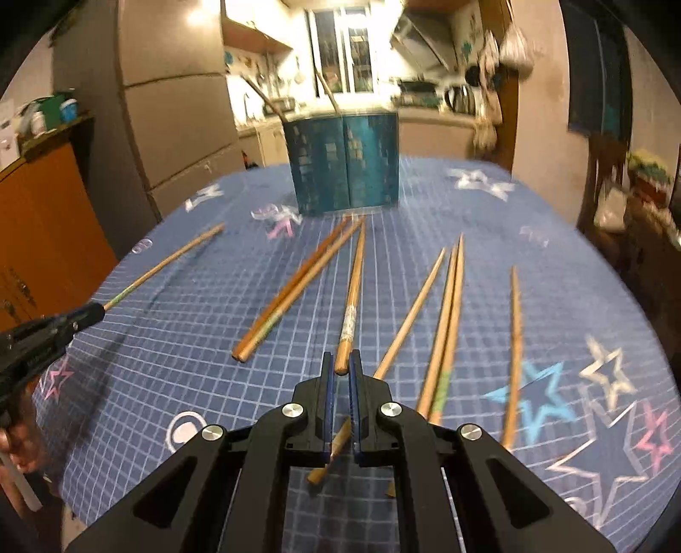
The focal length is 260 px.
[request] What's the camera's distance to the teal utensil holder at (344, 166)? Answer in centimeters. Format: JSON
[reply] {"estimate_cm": 30.5}
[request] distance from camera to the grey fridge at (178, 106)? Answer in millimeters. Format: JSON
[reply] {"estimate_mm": 577}
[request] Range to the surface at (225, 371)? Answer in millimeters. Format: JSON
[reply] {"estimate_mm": 177}
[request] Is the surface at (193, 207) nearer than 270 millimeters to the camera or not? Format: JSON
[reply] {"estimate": false}
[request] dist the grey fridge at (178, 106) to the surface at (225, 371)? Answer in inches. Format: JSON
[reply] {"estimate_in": 35.1}
